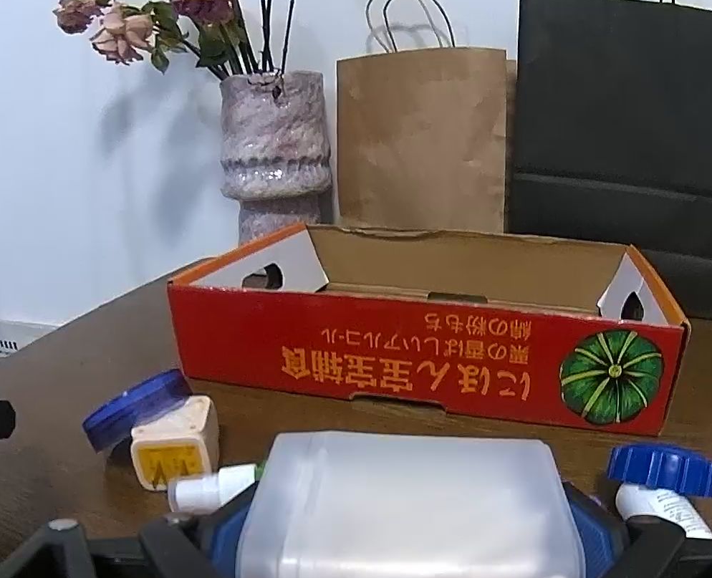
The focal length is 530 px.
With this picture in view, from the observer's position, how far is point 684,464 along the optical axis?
0.183 m

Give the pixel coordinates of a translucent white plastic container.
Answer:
[405,528]

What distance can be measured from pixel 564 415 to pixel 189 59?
2.337 ft

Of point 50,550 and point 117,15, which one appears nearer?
point 50,550

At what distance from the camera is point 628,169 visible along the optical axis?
1.522ft

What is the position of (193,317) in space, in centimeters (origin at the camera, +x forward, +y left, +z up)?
(34.9, 11.0, -1.7)

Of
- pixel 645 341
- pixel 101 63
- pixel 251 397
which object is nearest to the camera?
pixel 645 341

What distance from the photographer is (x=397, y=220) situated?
1.992 feet

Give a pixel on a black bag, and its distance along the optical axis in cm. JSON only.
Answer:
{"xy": [634, 135], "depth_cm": 45.4}

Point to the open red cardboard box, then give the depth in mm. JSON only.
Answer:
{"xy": [427, 349], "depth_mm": 299}

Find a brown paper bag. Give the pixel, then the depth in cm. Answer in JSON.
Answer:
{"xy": [423, 142], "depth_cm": 57.5}

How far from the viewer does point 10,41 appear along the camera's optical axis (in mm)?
837

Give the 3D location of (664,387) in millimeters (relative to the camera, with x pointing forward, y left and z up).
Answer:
(256, -171, -51)

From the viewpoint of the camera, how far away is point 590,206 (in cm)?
48.7

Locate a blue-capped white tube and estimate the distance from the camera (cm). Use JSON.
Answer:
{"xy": [663, 485], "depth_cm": 18.4}

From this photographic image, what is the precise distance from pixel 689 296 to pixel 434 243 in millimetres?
267

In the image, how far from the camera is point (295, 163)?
1.941ft

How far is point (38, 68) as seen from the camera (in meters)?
0.827

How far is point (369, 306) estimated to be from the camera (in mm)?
302

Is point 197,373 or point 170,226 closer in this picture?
point 197,373

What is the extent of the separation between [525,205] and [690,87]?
0.701 ft

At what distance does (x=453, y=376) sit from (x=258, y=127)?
15.56 inches
